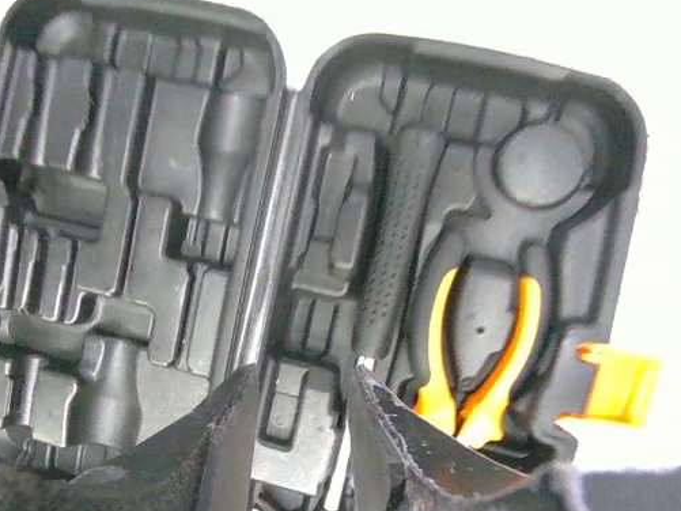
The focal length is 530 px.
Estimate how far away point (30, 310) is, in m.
0.27
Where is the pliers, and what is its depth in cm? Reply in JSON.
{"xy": [476, 421], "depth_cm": 23.3}
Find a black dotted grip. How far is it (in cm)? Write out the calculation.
Location: (417, 148)
Opposite edges: (365, 356), (422, 131)
Size in the image = √((422 - 365)² + (356 - 131)²) = 232 px
Real size ≈ 10.2 cm
Distance = focal length · real size / size in the image = 530 · 10.2 / 232 = 23.3 cm
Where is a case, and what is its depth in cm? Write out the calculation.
Location: (182, 238)
Opposite edges: (253, 480), (325, 55)
Size in the image = √((325 - 253)² + (480 - 55)²) = 431 px
Real size ≈ 19.3 cm
Distance = focal length · real size / size in the image = 530 · 19.3 / 431 = 23.7 cm
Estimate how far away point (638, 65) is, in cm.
23.2
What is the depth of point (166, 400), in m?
0.26
